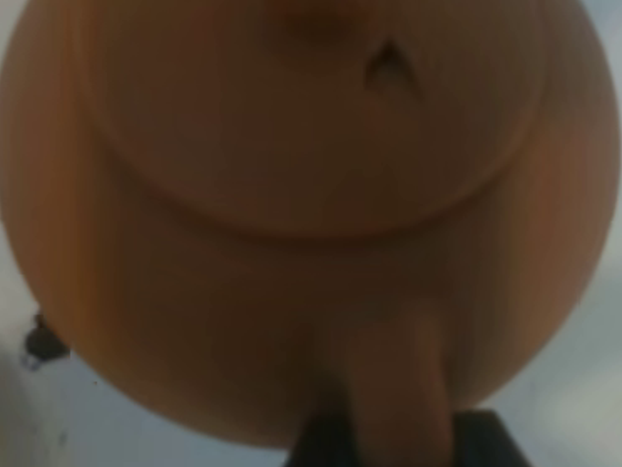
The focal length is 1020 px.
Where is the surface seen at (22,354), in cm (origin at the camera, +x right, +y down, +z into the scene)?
(-5.4, 2.3, 19.9)

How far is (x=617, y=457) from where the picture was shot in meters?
0.27

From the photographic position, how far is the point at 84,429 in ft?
0.67

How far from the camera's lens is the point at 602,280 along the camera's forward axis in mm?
270

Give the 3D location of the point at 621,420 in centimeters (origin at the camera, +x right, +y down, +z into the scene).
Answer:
(8.4, 5.1, 27.5)

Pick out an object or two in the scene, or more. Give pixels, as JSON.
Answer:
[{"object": "brown teapot", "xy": [306, 128]}]

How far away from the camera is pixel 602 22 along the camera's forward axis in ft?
0.88

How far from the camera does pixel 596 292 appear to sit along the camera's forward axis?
269 millimetres

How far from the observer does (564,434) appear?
0.27 meters

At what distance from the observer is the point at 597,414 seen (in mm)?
271

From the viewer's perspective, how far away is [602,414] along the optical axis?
272mm
